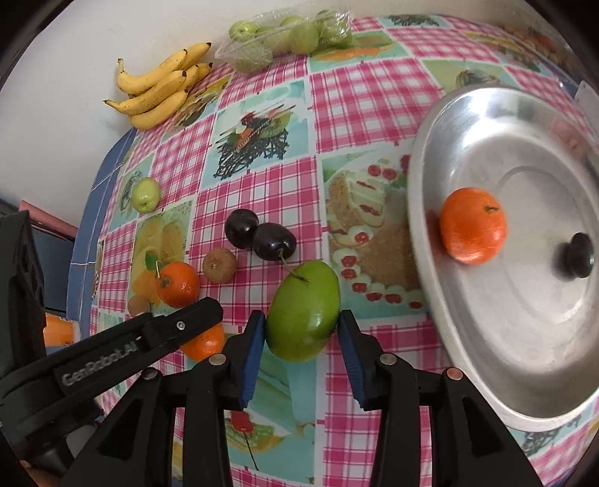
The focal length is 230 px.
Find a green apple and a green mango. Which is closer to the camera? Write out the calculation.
Green apple: at (146, 191), depth ≈ 21.2 cm
Green mango: at (304, 310), depth ≈ 10.7 cm
Compare the depths: 10.7 < 21.2
Closer: green mango
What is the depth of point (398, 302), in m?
0.121
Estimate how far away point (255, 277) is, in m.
0.161
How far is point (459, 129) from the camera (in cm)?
10.9
